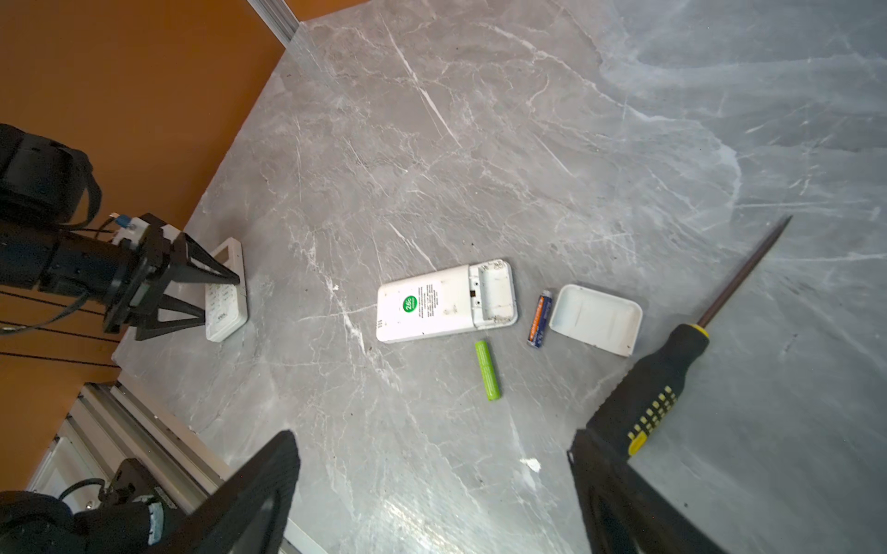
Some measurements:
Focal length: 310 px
Q: Would a small rightward step of the gripper, as seen by the wrist camera, shrink its side-to-side gap to the battery lid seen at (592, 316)?
A: yes
Q: Is a rightward sweep from the image centre the one that risks meeting the battery lid?
A: yes
